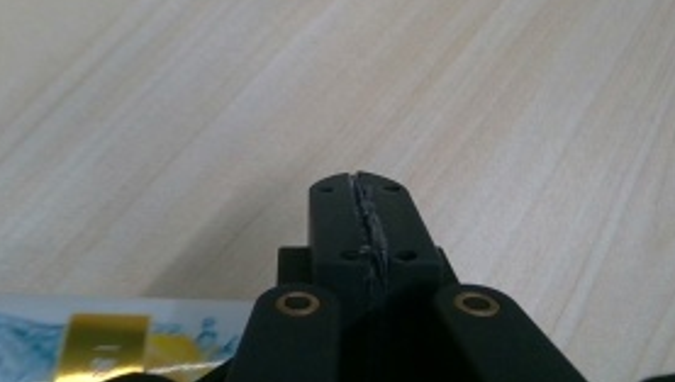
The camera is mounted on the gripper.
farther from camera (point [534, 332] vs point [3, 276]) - point [3, 276]
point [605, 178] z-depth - 6.4 inches
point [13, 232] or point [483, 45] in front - point [13, 232]
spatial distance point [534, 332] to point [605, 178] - 4.4 inches
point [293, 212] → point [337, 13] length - 2.5 inches
